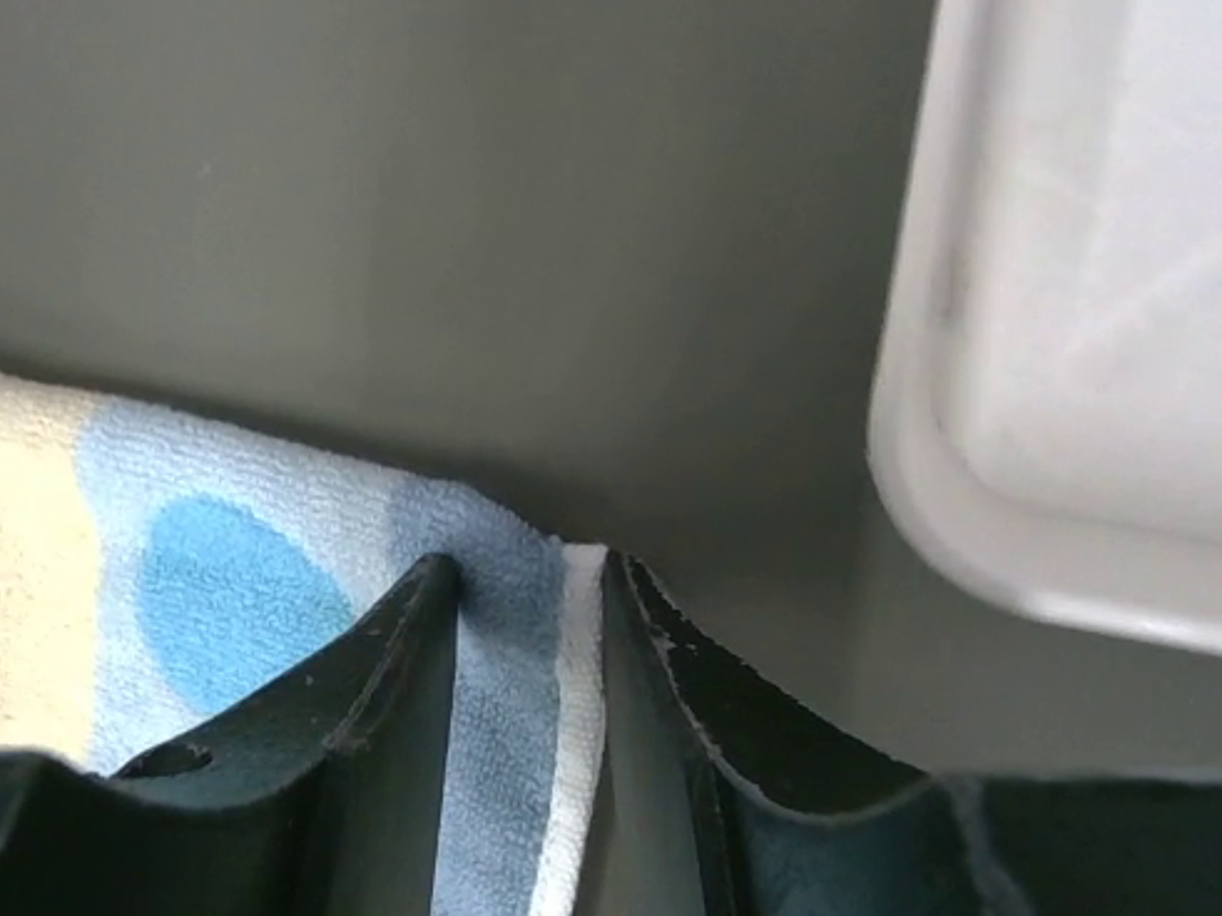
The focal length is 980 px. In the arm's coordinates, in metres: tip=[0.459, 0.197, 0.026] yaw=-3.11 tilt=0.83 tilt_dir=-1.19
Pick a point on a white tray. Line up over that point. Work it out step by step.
White tray: pixel (1108, 439)
Going straight down, the gripper lands at: (535, 569)
Error right in the image ≈ 0.077 m
Error up in the image ≈ 0.024 m
Image right, in the arm's axes = (cos(yaw), sin(yaw)) = (cos(-3.11), sin(-3.11)) = (-1.000, -0.032)
Image up, in the arm's axes = (-sin(yaw), cos(yaw)) = (0.032, -1.000)
Move = error right * image right + error up * image up = 0.077 * (-1.000, -0.032) + 0.024 * (0.032, -1.000) = (-0.076, -0.026) m
Target = tip + move = (0.459, 0.197) + (-0.076, -0.026) = (0.383, 0.171) m
Length of the move = sqrt((-0.076)^2 + (-0.026)^2) = 0.080 m
Lined up to begin with (within 0.02 m)? 0.080 >= 0.02, so no
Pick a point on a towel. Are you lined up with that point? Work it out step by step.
Towel: pixel (1, 558)
Going straight down, the gripper lands at: (535, 569)
Error right in the image ≈ -0.110 m
Error up in the image ≈ -0.009 m
Image right, in the arm's axes = (cos(yaw), sin(yaw)) = (cos(-3.11), sin(-3.11)) = (-1.000, -0.032)
Image up, in the arm's axes = (-sin(yaw), cos(yaw)) = (0.032, -1.000)
Move = error right * image right + error up * image up = -0.110 * (-1.000, -0.032) + (-0.009) * (0.032, -1.000) = (0.110, 0.013) m
Target = tip + move = (0.459, 0.197) + (0.110, 0.013) = (0.569, 0.210) m
Length of the move = sqrt(0.110^2 + 0.013^2) = 0.111 m
Lined up (within 0.02 m)? 0.111 >= 0.02, so no
